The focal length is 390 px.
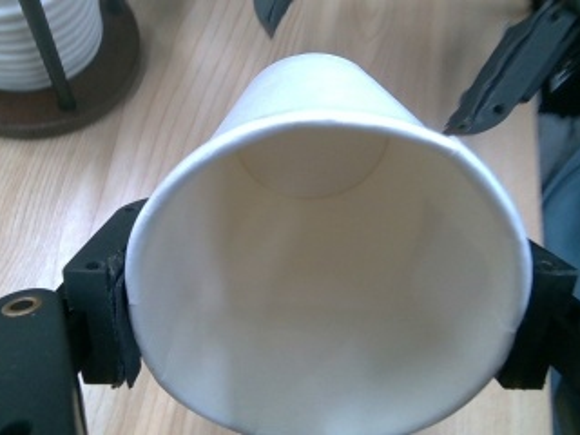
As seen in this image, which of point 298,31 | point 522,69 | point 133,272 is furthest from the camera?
point 298,31

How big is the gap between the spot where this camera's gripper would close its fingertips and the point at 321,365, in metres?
0.04

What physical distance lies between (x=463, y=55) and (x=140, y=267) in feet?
0.94

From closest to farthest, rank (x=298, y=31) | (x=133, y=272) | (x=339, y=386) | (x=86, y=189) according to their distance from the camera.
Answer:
(x=133, y=272) → (x=339, y=386) → (x=86, y=189) → (x=298, y=31)

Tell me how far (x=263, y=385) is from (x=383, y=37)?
0.818 feet

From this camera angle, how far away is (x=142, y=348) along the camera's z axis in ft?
0.23

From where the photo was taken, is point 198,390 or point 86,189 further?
point 86,189

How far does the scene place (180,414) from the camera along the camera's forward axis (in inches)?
6.35

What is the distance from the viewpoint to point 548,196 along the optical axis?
0.28 m

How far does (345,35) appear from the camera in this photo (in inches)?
10.17

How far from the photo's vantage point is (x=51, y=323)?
57mm

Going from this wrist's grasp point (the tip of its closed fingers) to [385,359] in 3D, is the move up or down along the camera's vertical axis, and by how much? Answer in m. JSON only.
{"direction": "down", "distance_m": 0.023}

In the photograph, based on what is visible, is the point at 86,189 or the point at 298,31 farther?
the point at 298,31

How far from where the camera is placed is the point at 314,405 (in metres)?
0.08

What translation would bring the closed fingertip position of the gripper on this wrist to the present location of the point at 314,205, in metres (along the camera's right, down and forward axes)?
(0.009, -0.012, 0.024)

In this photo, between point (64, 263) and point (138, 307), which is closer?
point (138, 307)

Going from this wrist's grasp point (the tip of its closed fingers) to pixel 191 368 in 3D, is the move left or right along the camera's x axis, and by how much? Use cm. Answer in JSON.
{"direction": "left", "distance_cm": 1.9}

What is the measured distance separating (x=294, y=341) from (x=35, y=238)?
137 millimetres

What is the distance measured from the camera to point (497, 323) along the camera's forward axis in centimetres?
7.0

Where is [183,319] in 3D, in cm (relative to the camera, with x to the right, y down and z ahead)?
(-2.3, 2.2, 8.2)

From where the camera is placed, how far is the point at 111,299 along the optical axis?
0.07m

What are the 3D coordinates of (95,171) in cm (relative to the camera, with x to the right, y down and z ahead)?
(-9.5, -2.3, 18.4)

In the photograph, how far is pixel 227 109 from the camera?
0.706 ft

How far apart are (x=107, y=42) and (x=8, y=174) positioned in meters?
0.08

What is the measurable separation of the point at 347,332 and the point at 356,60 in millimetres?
205

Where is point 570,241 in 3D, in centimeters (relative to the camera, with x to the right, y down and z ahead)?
(17.8, 1.6, 26.6)

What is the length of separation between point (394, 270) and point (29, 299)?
0.252 feet
